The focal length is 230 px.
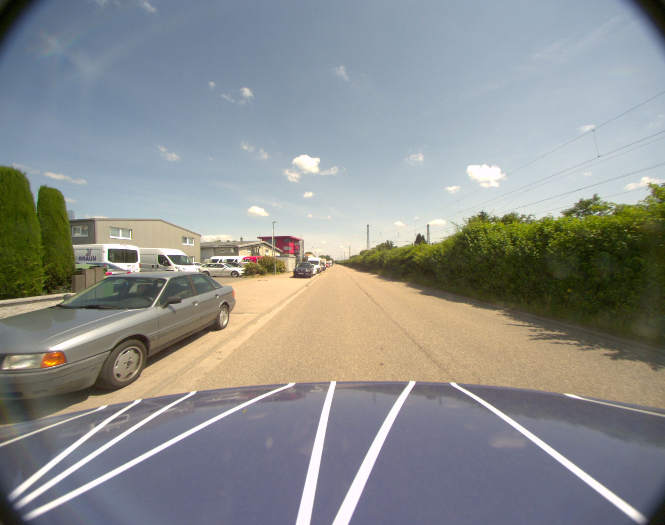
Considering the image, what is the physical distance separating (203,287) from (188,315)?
41.9 inches

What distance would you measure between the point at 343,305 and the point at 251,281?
12.4 meters

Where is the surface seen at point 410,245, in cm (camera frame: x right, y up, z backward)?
(607, 152, -1842)

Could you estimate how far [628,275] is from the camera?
15.0ft

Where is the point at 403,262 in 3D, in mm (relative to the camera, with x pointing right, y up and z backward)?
(6067, 219, -20458)

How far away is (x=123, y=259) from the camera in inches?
545

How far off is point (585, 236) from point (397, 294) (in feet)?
24.2

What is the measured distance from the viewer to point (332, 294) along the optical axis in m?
12.2

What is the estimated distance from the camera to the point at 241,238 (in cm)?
5641

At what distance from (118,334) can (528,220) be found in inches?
1786

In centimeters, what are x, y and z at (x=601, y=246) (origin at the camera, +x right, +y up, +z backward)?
(563, 38, -492)

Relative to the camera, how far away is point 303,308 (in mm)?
8809

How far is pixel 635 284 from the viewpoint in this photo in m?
4.53

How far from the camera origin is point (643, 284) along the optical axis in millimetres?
4367

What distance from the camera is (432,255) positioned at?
1340cm

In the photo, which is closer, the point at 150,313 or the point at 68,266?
the point at 150,313

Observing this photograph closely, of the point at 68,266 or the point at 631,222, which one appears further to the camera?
the point at 68,266

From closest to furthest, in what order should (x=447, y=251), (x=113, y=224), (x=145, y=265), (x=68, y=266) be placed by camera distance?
(x=68, y=266)
(x=447, y=251)
(x=145, y=265)
(x=113, y=224)

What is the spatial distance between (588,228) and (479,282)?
377 centimetres

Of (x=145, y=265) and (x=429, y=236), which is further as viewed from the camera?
(x=429, y=236)

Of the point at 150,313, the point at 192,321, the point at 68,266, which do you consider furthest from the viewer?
the point at 68,266

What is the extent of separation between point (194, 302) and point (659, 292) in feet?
27.9

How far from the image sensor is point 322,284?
17.9m
